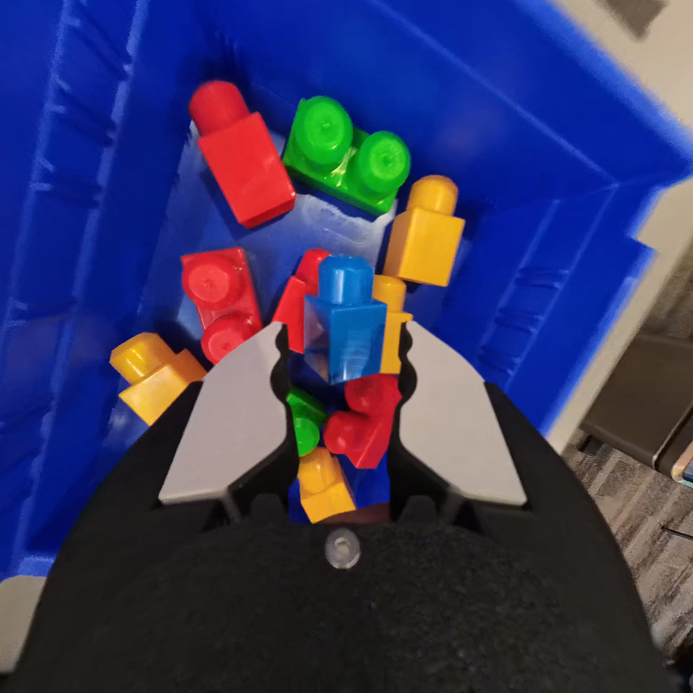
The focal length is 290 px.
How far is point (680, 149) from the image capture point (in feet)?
0.34

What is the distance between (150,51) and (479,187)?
0.16 metres

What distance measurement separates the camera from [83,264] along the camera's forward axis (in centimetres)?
11.9

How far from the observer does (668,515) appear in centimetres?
155.8

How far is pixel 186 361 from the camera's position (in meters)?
0.17

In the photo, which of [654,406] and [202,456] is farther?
[654,406]

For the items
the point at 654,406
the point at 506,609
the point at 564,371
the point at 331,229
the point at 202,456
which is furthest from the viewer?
the point at 654,406

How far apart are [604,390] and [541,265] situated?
129.3 centimetres

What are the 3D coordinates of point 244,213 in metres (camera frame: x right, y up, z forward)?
(-0.050, 0.065, 0.141)

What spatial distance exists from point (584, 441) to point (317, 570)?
5.550ft

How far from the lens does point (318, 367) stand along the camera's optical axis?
0.15 meters

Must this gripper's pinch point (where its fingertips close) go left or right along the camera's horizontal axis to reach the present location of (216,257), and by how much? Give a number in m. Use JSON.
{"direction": "left", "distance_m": 0.062}

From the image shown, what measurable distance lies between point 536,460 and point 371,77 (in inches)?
6.07

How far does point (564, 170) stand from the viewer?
5.24 inches

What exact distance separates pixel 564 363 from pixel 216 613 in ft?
0.48

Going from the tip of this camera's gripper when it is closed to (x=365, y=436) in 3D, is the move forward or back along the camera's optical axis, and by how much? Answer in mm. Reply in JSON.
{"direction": "forward", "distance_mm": 40}

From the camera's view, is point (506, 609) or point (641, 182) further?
point (641, 182)

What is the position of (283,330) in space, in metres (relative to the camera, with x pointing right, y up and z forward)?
(-0.025, 0.007, 0.117)

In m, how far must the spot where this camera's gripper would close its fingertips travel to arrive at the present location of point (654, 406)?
1.29

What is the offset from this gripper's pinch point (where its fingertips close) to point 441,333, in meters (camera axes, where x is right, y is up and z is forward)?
(0.067, -0.001, 0.059)

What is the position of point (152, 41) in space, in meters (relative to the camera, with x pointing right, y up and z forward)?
(-0.074, 0.116, 0.111)

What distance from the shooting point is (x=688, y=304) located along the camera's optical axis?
3.893 ft

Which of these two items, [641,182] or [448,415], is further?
[641,182]

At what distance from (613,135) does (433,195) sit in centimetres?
7.2

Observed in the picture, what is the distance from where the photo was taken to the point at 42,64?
0.08m

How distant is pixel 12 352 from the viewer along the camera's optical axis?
0.10 meters

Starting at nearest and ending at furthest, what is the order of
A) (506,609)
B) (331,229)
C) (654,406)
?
(506,609)
(331,229)
(654,406)
